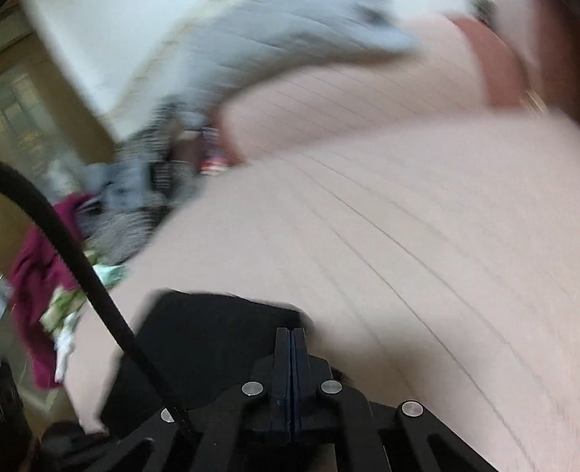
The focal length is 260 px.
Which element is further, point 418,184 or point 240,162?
point 240,162

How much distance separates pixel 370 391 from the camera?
11.9 cm

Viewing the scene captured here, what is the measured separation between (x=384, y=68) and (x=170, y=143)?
57.7 centimetres

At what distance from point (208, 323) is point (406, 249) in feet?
0.525

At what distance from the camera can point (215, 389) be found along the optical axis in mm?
130

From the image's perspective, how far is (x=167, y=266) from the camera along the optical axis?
0.374 m

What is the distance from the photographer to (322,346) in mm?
157

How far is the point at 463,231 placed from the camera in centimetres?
17.1

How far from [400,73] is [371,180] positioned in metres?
0.270

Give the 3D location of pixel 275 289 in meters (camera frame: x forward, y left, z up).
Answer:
(0.222, 0.012, -0.046)

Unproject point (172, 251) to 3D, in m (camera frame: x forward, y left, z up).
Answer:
(0.409, 0.200, -0.023)

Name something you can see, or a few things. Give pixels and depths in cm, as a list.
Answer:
- pants [207, 342]: 16.2 cm

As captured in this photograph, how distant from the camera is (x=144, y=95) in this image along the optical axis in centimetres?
93.1

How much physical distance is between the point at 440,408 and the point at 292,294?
5.64 inches

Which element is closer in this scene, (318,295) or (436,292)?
(436,292)

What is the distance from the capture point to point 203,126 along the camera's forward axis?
695 millimetres

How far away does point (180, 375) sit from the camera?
149 millimetres

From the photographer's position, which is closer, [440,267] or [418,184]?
[440,267]
